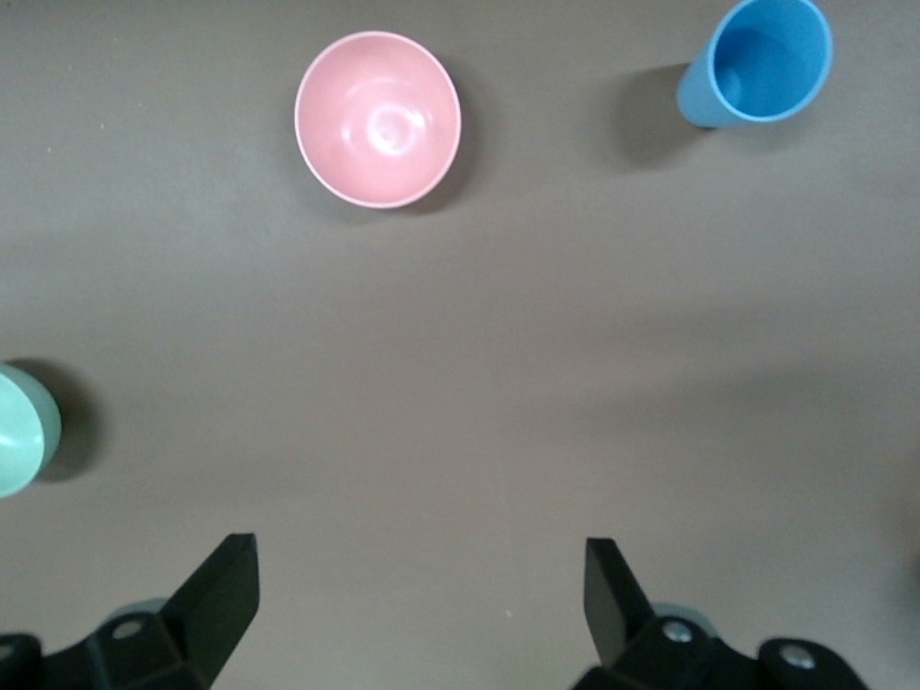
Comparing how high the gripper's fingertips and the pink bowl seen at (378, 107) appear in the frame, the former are lower.
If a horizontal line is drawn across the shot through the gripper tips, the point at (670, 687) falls below it.
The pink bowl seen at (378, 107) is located 42.3 centimeters from the end effector's fingertips.
